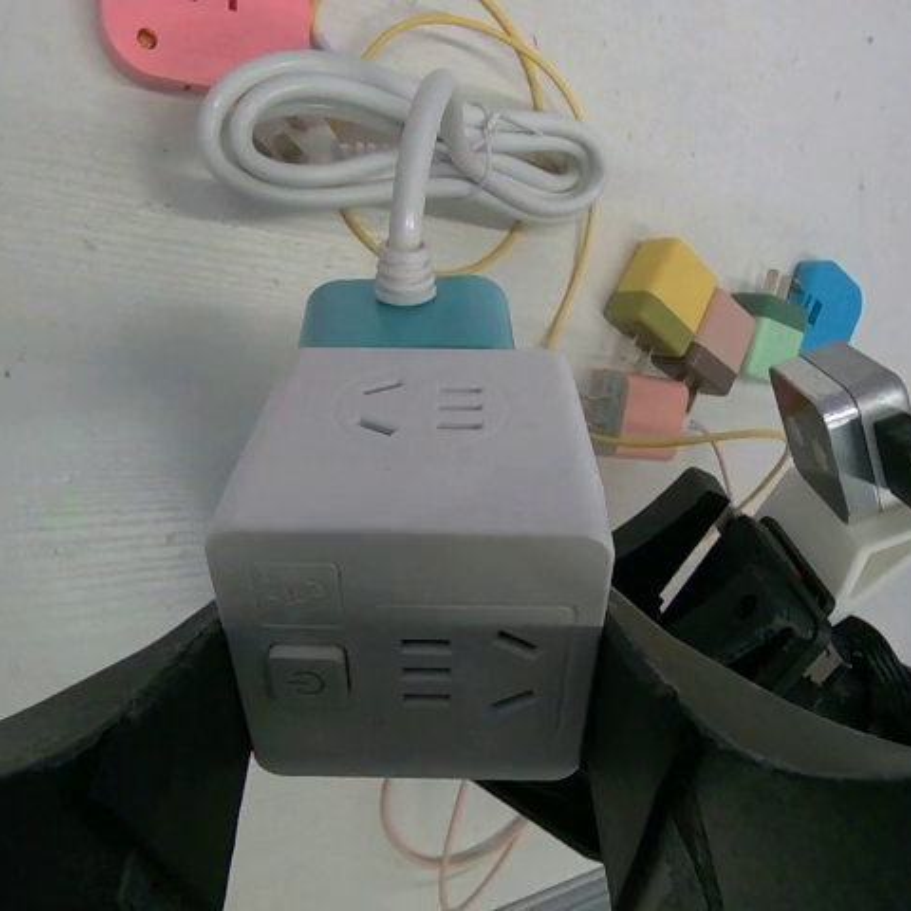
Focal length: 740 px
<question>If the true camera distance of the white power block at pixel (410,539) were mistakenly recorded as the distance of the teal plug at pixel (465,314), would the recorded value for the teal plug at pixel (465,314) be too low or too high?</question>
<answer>too low</answer>
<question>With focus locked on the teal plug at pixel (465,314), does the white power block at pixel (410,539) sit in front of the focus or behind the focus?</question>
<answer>in front of the focus</answer>
